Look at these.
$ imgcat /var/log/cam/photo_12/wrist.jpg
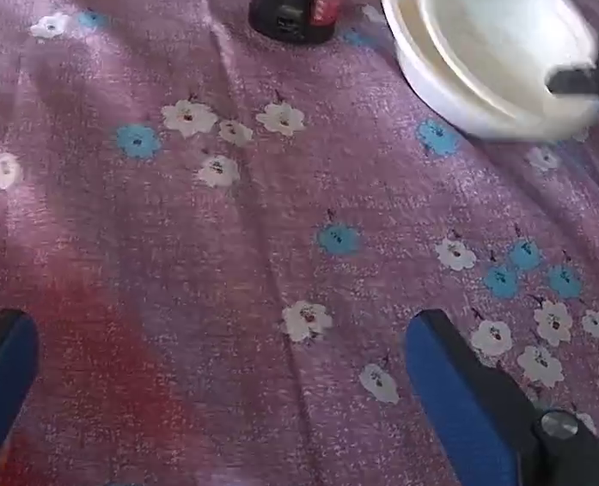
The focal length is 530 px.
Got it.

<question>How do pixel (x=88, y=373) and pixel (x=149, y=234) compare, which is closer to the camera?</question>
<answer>Pixel (x=88, y=373).</answer>
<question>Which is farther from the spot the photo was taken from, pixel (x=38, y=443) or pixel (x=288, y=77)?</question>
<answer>Pixel (x=288, y=77).</answer>
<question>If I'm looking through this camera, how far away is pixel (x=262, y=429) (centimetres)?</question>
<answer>18.7 cm.</answer>
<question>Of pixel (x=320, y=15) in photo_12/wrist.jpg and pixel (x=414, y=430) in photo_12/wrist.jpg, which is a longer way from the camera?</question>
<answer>Pixel (x=320, y=15) in photo_12/wrist.jpg.</answer>
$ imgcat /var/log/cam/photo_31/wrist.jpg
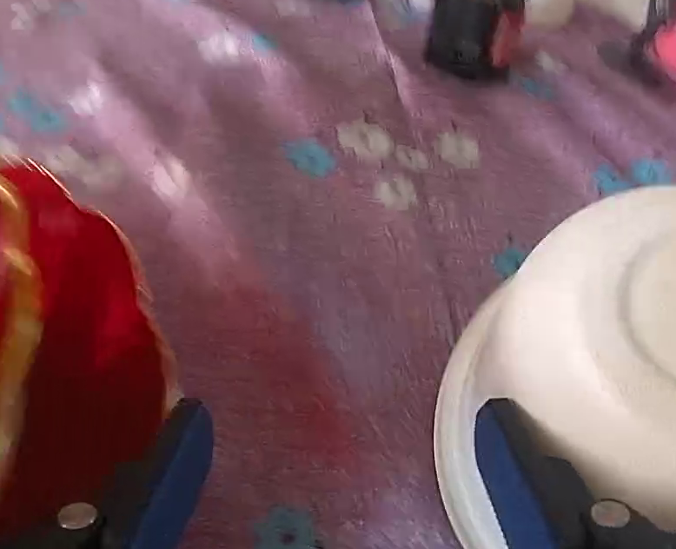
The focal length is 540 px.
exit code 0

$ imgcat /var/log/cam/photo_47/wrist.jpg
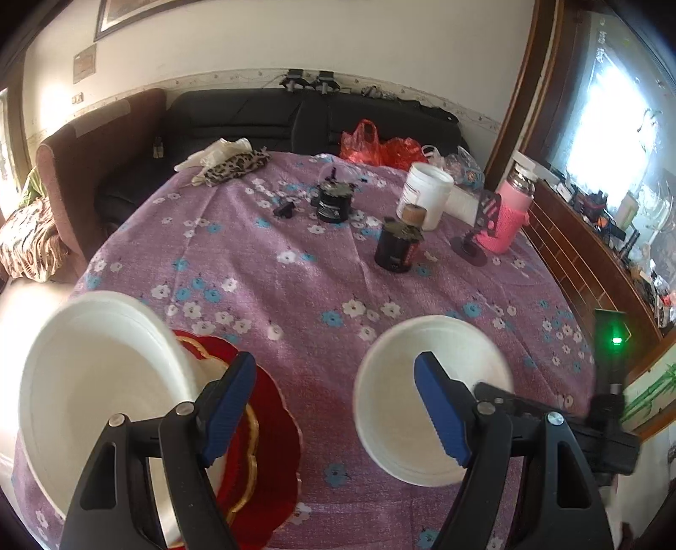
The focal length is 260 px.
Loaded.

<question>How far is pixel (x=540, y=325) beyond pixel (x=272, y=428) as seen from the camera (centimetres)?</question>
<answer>18.4 cm.</answer>
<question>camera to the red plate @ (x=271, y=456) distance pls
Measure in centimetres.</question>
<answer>14.6 cm.</answer>
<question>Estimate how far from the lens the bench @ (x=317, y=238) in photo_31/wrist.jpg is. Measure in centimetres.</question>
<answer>22.0 cm.</answer>
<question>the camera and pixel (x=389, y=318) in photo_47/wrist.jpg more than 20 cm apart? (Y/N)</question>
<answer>Y.</answer>
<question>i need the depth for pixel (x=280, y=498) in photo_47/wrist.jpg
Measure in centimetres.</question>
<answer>12.8 cm.</answer>
